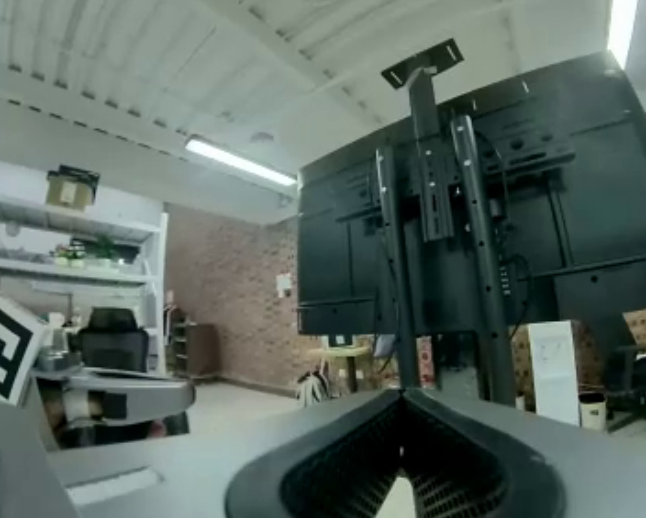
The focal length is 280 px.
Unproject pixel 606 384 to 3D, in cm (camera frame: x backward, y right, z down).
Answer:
(-106.3, 171.5, 83.3)

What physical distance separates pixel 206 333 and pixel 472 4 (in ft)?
18.259

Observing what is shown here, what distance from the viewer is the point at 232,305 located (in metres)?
4.748

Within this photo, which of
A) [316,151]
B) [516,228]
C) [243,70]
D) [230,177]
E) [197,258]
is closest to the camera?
[516,228]

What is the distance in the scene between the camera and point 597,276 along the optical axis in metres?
0.374

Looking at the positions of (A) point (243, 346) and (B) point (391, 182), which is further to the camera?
(A) point (243, 346)

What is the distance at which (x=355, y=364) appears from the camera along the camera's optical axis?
2.683m

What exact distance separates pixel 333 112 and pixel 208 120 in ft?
4.095

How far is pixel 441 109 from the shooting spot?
731 millimetres

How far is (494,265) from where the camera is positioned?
17.84 inches

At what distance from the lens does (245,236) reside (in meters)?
4.687

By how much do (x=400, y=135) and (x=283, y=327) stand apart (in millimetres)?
3388

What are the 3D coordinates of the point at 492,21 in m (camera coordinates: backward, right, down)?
(-1.291, 1.037, -1.655)

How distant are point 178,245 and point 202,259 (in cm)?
138.0

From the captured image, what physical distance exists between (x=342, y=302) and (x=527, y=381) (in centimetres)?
197.8

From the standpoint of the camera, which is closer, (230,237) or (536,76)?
(536,76)

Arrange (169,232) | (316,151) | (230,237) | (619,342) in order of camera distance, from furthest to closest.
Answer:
1. (169,232)
2. (230,237)
3. (316,151)
4. (619,342)

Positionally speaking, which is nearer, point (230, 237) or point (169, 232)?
point (230, 237)

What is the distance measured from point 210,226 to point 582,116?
589.2cm

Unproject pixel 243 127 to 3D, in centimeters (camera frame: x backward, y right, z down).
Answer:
(-269.6, -84.0, -129.2)

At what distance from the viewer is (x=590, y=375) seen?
137.5cm

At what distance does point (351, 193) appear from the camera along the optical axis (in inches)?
31.69

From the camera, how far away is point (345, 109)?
2.207m
